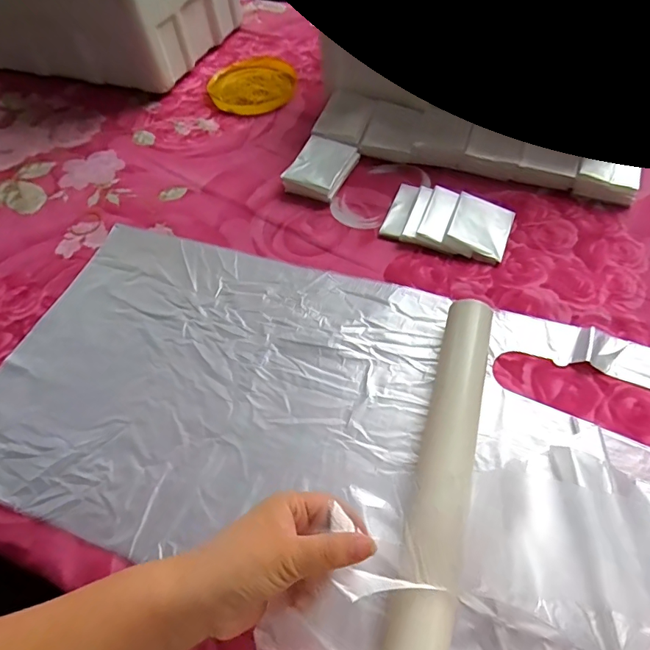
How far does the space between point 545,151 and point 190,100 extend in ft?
1.63

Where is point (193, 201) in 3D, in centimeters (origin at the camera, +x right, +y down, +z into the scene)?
(-16.4, -15.4, 55.7)

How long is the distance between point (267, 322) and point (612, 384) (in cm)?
31.4

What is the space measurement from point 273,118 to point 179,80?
17.4 cm

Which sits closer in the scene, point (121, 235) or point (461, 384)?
point (461, 384)

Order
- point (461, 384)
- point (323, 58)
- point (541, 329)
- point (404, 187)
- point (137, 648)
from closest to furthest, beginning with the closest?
point (137, 648)
point (461, 384)
point (541, 329)
point (404, 187)
point (323, 58)

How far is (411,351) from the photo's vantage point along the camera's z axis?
0.42 metres

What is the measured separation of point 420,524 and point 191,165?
50.7 centimetres

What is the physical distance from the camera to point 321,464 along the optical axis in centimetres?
37.1

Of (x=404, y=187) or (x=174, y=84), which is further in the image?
(x=174, y=84)

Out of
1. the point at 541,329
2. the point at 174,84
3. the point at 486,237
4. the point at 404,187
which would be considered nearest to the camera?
the point at 541,329

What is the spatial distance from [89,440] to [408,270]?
1.120 ft

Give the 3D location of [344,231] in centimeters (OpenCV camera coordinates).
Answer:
(2.2, -10.7, 51.3)

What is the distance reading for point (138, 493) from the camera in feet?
1.20

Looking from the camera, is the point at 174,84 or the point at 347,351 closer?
the point at 347,351

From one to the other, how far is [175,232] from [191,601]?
397 millimetres

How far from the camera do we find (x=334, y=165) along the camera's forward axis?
54.9 cm

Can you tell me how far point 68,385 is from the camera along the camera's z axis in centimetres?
43.8

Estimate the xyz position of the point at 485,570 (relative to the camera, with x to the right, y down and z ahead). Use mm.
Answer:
(103, 157, 289)

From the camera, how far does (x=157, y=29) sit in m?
0.62

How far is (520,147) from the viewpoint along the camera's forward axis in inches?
20.47

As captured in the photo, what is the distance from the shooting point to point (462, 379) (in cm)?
36.8

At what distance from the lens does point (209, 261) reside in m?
0.50
